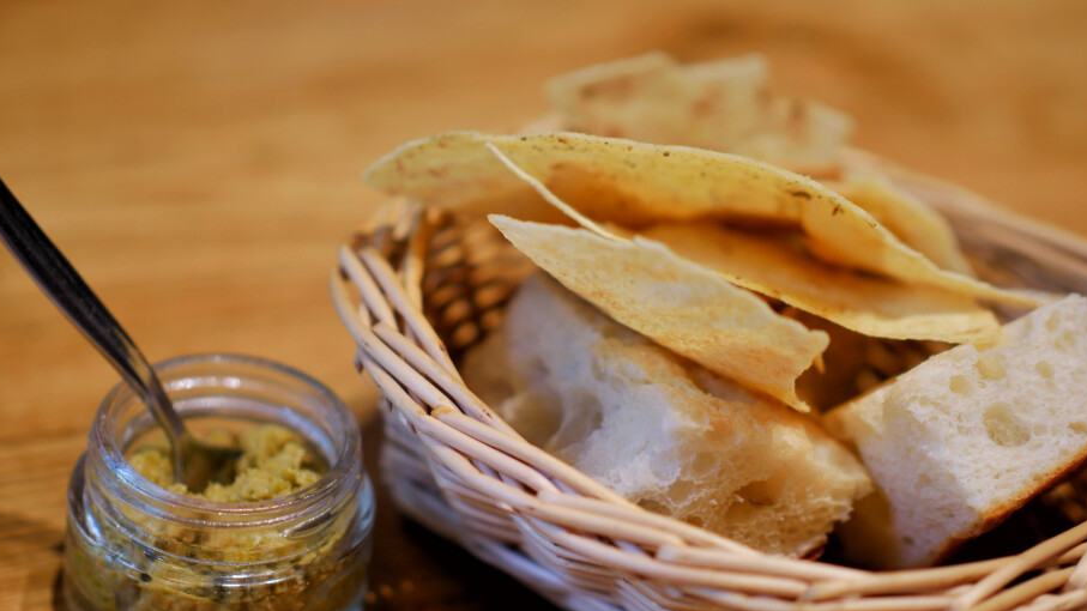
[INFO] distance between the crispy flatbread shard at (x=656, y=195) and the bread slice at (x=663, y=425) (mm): 58
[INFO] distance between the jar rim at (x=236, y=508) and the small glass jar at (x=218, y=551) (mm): 9
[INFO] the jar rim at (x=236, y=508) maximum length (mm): 53
